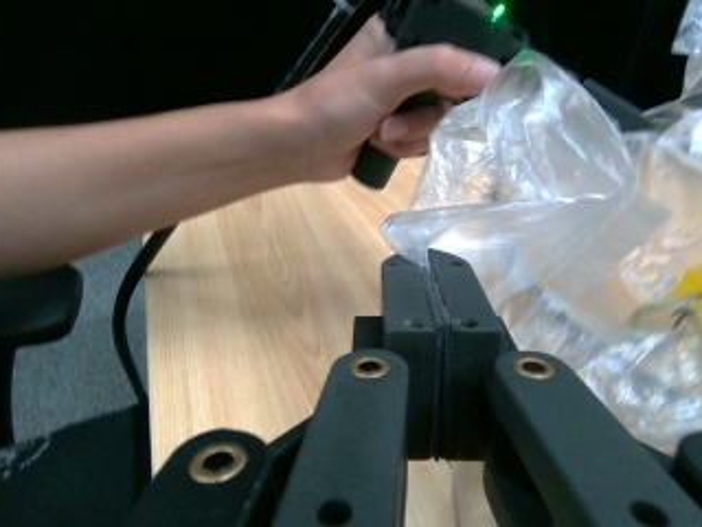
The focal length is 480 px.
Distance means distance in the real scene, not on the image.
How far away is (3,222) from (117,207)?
59 mm

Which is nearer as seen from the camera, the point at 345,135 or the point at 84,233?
the point at 345,135

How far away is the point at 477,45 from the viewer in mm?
233

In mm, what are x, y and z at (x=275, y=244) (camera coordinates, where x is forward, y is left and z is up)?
(407, 63, 16)

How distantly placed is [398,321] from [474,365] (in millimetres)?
15

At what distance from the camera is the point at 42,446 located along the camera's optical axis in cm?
32.8

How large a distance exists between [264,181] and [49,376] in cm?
106.2

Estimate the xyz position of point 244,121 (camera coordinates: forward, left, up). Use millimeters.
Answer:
(263, 57, 77)

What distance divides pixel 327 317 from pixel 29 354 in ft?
3.62

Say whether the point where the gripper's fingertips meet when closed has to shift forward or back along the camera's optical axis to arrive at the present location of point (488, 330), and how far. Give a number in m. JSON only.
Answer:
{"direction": "back", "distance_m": 0.035}

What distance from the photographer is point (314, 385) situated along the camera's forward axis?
28.6 cm

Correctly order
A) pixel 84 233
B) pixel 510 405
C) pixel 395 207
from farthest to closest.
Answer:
pixel 395 207, pixel 84 233, pixel 510 405

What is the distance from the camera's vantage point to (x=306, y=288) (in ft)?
1.18

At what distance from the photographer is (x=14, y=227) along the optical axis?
0.28 metres

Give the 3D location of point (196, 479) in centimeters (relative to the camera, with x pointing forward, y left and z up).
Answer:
(5.3, 1.7, -2.4)

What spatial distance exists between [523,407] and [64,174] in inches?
11.19

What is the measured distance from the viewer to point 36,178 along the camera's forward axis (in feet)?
0.88

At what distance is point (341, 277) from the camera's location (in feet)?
1.22

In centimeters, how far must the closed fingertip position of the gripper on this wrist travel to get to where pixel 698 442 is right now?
6.5

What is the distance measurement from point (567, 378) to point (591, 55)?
1579 mm

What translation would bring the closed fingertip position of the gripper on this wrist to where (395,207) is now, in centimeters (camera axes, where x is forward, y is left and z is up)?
(34.9, -2.8, 6.1)

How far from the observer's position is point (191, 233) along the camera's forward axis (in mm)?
422

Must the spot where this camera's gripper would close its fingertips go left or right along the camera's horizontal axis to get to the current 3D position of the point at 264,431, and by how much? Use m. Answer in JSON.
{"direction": "left", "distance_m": 0.062}

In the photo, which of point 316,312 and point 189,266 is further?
point 189,266

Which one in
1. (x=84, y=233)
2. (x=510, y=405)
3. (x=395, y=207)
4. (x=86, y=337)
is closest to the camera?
(x=510, y=405)

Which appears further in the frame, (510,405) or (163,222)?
(163,222)

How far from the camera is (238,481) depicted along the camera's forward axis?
0.172ft
